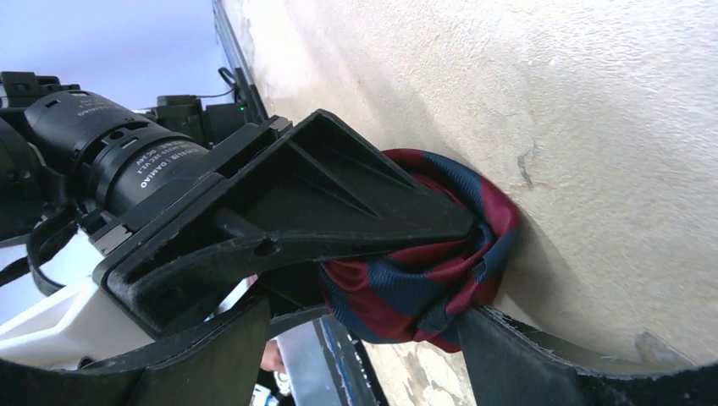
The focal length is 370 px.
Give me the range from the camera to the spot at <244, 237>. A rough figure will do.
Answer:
about 12 centimeters
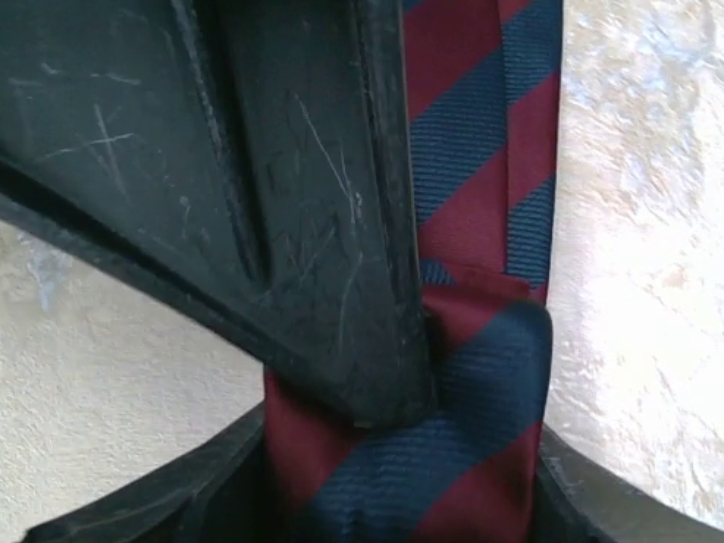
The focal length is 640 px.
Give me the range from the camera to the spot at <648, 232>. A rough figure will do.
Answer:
about 16 centimeters
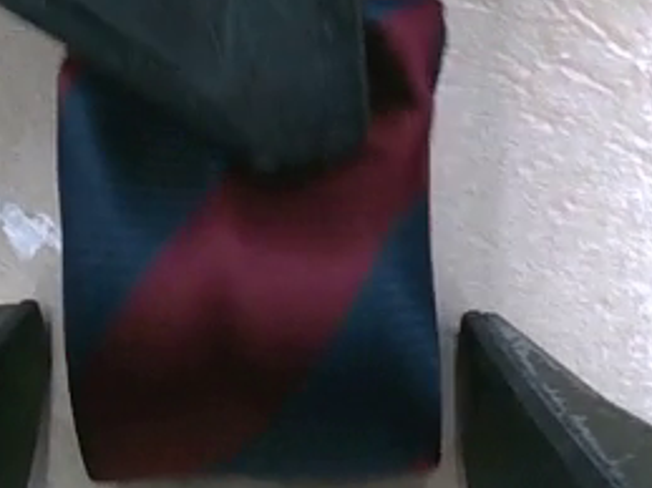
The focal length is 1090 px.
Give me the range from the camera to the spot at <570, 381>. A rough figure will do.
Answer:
about 12 centimeters
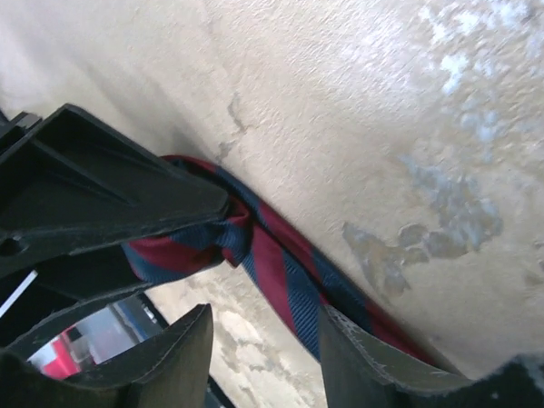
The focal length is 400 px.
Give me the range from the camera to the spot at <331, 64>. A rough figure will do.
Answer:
about 12 centimeters
